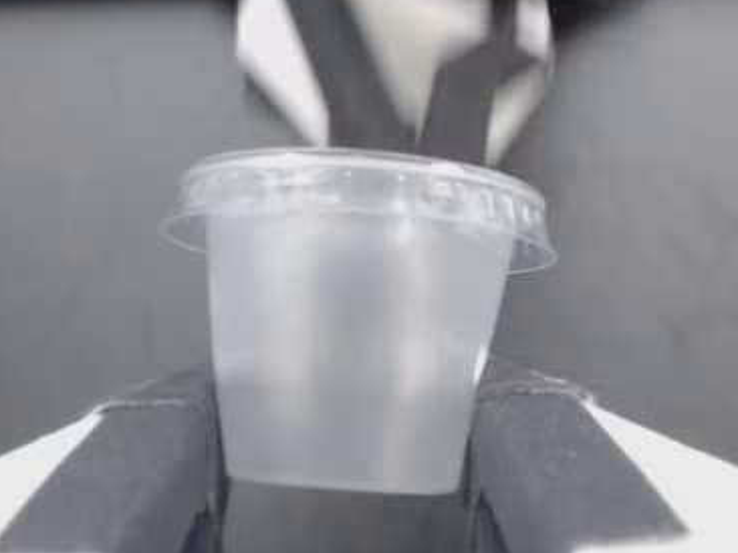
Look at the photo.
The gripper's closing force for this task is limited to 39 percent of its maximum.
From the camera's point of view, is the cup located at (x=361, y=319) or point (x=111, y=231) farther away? Point (x=111, y=231).
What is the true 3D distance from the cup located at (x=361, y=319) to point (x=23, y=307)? 0.31m.
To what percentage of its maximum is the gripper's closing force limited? The closing force is limited to 39 percent of its maximum.
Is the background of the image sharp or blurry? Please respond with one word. Blurry
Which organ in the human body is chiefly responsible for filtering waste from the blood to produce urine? The kidney is chiefly responsible for filtering waste from the blood to produce urine.
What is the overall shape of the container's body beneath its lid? Tapered, narrower towards the base
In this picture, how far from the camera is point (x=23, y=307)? 0.41m.
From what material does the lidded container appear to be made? The container appears to be made of translucent plastic.
